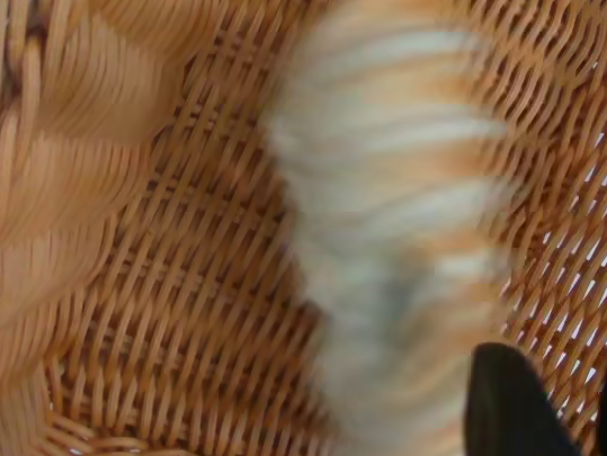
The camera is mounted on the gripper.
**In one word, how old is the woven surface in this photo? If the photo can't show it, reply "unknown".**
Unknown

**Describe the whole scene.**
A brown woven wicker surface, which looks like the inside of a basket, fills most of the view. In front of it is an unclear, elongated thing with pale and orange bands. A dark, rounded tip shows at the lower right.

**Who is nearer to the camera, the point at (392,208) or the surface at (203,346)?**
the point at (392,208)

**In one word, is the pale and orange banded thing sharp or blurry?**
Blurry

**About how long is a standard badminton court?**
About 13.4 metres

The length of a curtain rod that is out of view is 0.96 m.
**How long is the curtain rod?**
The curtain rod is 0.96 m long.

